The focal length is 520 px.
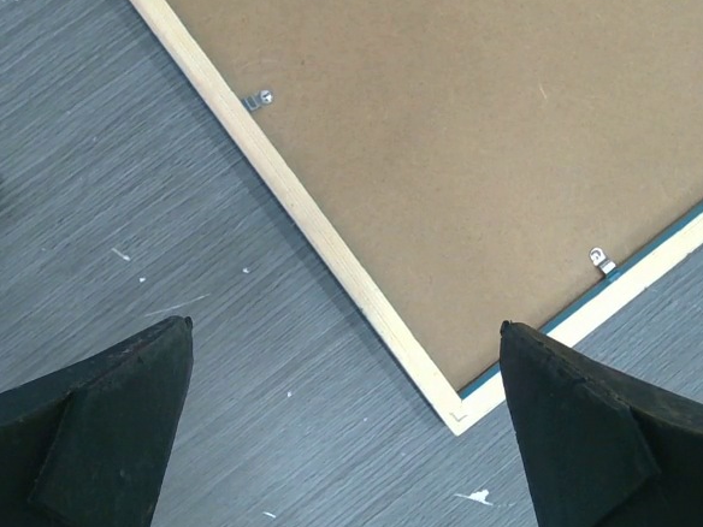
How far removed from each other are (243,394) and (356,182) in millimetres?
132

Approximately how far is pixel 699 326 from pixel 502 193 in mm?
151

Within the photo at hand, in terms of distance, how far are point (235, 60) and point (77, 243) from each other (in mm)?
129

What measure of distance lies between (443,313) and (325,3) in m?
0.18

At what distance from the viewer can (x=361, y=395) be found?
0.29 m

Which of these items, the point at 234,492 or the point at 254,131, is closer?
the point at 254,131

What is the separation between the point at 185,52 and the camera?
0.26m

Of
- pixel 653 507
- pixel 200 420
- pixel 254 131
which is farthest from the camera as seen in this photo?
pixel 200 420

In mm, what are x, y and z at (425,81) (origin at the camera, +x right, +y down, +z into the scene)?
(40, -99, 283)

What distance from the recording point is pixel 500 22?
0.938ft

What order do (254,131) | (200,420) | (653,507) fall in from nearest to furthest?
(653,507), (254,131), (200,420)

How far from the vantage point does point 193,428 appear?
0.29 meters

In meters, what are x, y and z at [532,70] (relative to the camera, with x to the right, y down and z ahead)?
(0.101, -0.107, 0.288)

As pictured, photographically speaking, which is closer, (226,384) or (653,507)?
(653,507)

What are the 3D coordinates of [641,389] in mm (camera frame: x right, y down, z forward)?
(52, 23, 92)

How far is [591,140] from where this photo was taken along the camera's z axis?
29.2 cm

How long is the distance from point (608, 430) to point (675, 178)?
268mm

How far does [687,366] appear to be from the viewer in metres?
0.31

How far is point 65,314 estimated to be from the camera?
0.913 feet

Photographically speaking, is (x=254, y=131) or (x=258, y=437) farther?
(x=258, y=437)

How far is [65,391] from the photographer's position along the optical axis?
0.09m

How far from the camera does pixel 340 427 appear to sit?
293 mm

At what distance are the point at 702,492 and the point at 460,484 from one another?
0.26m
